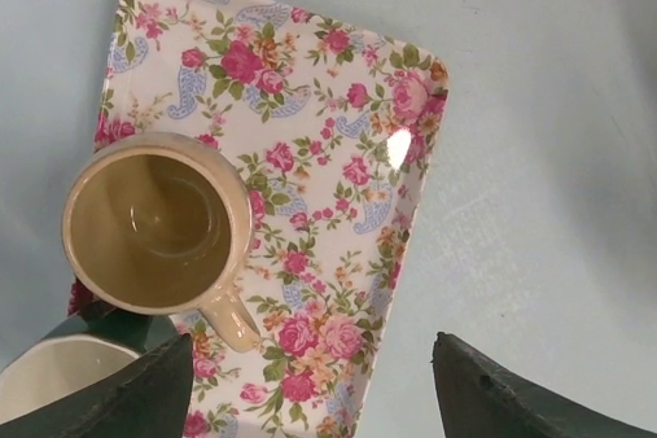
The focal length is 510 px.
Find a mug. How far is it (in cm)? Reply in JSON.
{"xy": [157, 209], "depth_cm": 32.0}
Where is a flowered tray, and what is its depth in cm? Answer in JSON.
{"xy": [324, 108], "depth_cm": 33.8}
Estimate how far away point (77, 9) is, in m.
0.303
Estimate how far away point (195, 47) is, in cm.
31.7
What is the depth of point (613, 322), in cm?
41.4
